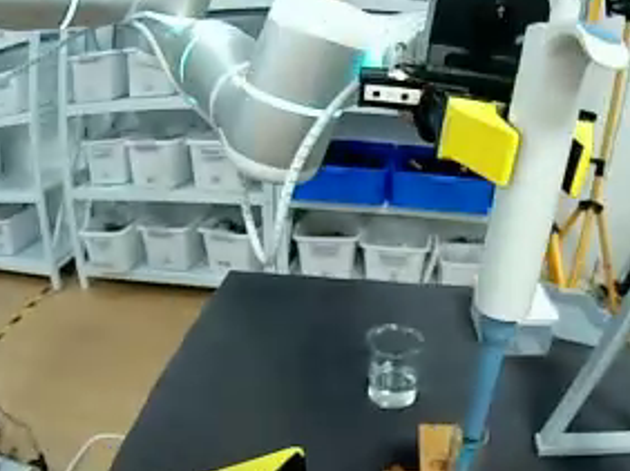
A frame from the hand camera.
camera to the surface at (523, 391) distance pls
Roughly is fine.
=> 54 centimeters
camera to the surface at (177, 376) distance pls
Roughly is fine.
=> 60 centimeters
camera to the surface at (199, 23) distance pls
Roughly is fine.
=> 57 centimeters
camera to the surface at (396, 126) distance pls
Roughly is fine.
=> 237 centimeters
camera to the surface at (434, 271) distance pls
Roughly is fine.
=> 212 centimeters
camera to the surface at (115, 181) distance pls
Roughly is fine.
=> 228 centimeters
